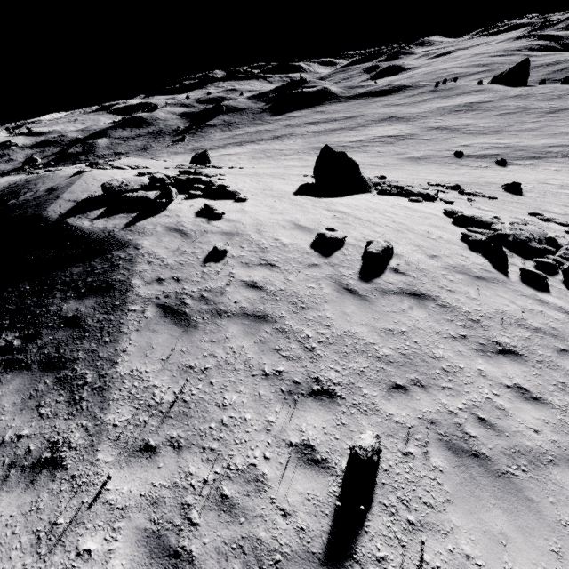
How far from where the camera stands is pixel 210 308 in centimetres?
646

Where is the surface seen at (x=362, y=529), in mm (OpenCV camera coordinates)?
(952, 2998, 3482)

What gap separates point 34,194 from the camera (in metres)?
15.8

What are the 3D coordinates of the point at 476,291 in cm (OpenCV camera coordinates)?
(533, 18, 788)

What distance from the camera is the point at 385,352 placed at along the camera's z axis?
18.8 ft

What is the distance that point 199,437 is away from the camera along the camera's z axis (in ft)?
14.0

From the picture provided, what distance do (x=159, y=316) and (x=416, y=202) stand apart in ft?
48.3

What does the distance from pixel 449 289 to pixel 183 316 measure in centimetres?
694

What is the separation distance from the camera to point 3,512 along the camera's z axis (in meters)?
3.59

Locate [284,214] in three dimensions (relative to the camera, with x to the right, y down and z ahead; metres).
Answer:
(0.02, -2.79, 11.36)

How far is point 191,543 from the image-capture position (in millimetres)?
3287

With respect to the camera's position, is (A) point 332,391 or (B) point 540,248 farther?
(B) point 540,248

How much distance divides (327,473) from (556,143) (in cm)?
5076

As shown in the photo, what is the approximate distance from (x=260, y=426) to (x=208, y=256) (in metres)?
5.14

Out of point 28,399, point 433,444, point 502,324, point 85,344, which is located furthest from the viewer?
point 502,324

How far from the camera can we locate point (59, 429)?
4422mm

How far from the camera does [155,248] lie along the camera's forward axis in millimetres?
8336

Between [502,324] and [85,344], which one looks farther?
[502,324]

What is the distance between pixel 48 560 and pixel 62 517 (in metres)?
0.39

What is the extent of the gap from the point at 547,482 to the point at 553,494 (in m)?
0.15

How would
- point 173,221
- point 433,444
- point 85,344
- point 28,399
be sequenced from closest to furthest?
point 433,444
point 28,399
point 85,344
point 173,221

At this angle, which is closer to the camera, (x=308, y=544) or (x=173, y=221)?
(x=308, y=544)

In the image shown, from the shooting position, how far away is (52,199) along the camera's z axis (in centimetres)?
1238
